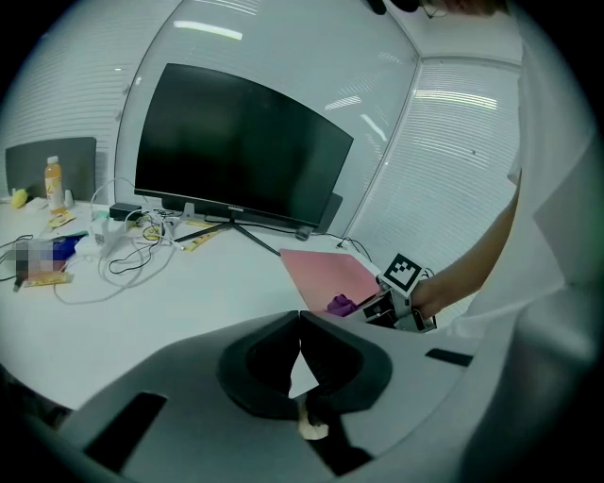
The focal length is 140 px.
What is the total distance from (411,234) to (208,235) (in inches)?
36.75

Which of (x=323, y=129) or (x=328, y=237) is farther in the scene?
(x=328, y=237)

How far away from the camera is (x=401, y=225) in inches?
27.99

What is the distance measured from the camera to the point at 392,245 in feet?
2.467

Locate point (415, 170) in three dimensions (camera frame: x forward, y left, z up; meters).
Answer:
(0.636, -0.665, 0.415)

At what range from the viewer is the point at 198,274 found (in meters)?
0.279

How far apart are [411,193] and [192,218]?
1.063m

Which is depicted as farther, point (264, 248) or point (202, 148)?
point (264, 248)

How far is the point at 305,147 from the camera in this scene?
0.387 m

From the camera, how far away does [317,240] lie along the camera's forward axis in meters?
0.763

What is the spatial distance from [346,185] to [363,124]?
35.6cm

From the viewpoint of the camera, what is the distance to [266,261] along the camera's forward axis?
1.390 feet

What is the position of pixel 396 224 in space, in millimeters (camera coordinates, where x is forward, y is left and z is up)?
(735, -563, 100)

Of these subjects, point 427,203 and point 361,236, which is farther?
point 361,236

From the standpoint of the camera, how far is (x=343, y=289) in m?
0.446

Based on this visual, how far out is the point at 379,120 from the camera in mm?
617

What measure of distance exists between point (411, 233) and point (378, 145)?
566 millimetres
